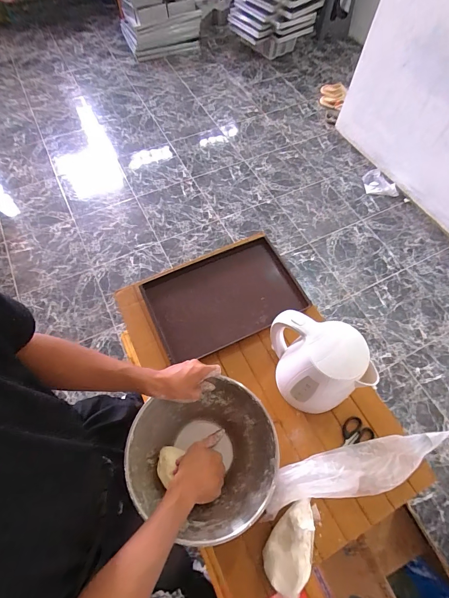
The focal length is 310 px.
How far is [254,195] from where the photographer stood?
1.972 m

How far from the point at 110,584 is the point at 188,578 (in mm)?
990

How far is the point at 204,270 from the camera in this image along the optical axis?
0.815 meters

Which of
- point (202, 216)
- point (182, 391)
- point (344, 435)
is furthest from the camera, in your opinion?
point (202, 216)

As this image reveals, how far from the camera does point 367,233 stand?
1.822 metres

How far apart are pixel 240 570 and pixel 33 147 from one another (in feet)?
7.951

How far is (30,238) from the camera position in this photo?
5.717 ft

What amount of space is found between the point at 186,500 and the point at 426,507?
123.8 centimetres

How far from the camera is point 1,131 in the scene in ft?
6.742

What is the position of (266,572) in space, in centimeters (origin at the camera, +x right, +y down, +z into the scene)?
(7.0, 45.3, 51.3)

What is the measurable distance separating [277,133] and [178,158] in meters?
0.747

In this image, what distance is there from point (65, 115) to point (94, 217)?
87.9 centimetres

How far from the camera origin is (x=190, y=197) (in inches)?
75.65

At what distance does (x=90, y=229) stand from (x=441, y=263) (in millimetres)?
1993

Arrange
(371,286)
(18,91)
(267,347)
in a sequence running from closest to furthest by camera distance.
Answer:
(267,347), (371,286), (18,91)

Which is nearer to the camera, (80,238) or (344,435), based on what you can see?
(344,435)

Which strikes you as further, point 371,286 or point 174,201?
point 174,201

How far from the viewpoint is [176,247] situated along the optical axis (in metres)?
1.752

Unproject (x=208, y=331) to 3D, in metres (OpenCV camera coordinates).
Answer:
(-0.040, 0.079, 0.756)

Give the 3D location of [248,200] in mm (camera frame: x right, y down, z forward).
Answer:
(150, -618, 1942)

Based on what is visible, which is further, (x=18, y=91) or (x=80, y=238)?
(x=18, y=91)

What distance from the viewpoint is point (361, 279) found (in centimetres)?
169.4

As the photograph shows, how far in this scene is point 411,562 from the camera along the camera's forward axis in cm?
73.0
